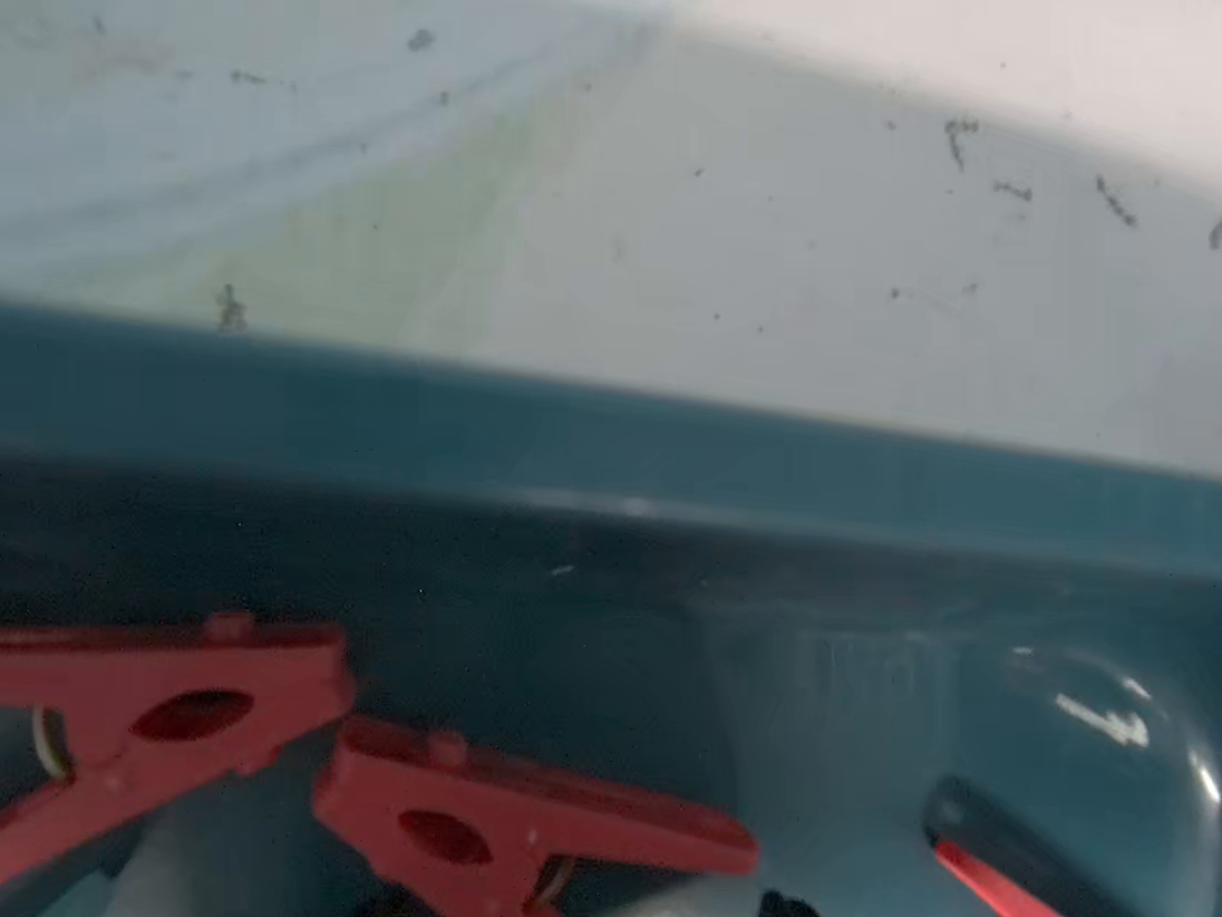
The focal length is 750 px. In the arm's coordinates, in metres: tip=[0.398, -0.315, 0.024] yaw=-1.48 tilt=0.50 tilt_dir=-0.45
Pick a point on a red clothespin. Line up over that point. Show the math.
Red clothespin: at (461, 820)
Spot straight below the gripper: (580, 892)
Gap right in the image ~ -0.016 m
Gap up in the image ~ 0.014 m
Image right, in the arm's axes = (cos(yaw), sin(yaw)) = (cos(-1.48), sin(-1.48)) = (0.091, -0.996)
Image up, in the arm's axes = (-sin(yaw), cos(yaw)) = (0.996, 0.091)
Move = gap right * image right + gap up * image up = -0.016 * (0.091, -0.996) + 0.014 * (0.996, 0.091) = (0.012, 0.017) m
New position = tip + move = (0.398, -0.315) + (0.012, 0.017) = (0.410, -0.298) m
Length of the move = sqrt(0.012**2 + 0.017**2) = 0.021 m
Lined up before the move (within 0.02 m)? 0.021 >= 0.02, so no
